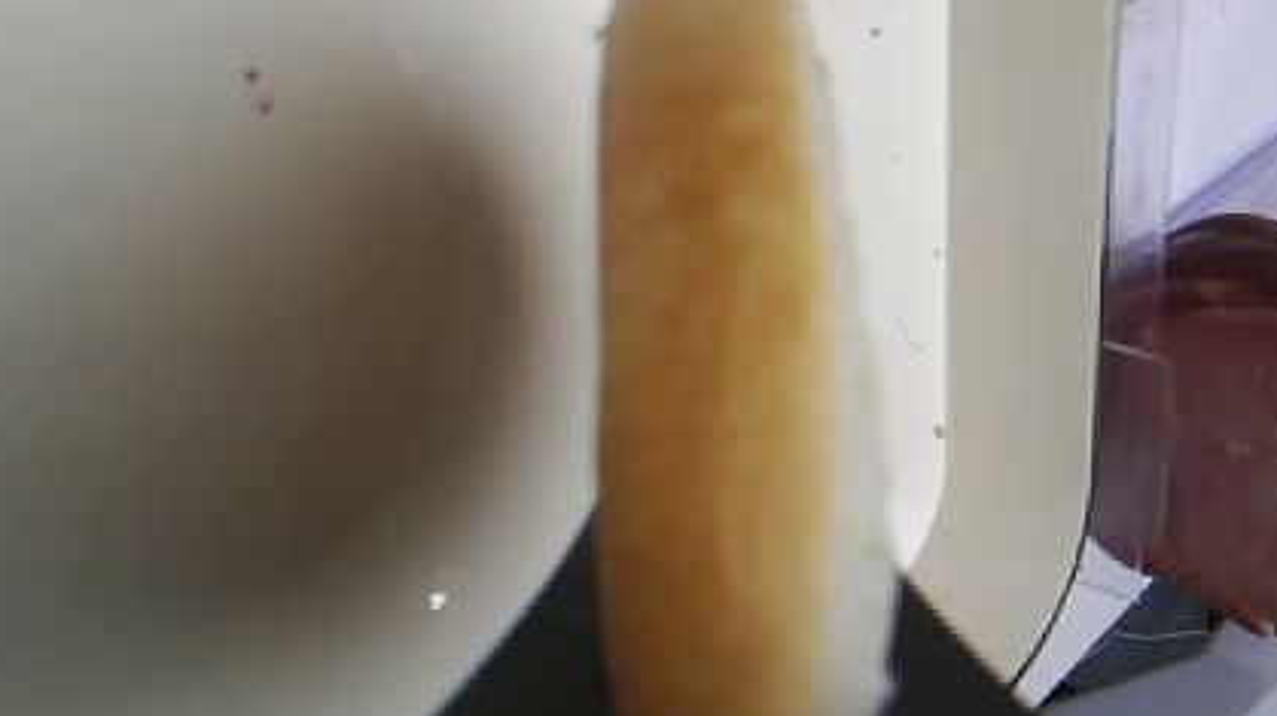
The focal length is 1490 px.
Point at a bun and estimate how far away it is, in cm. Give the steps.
Position in the image: (745, 531)
Edge pixels: (601, 410), (872, 397)
Span in the image = sqrt((872 - 601)^2 + (410 - 397)^2) = 271 px
True span: about 1.4 cm
Distance from the camera = focal length * true span / span in the image = 1490 * 1.4 / 271 = 7.7 cm
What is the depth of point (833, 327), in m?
0.078
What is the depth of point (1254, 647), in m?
0.405
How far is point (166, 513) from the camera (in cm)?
14.5
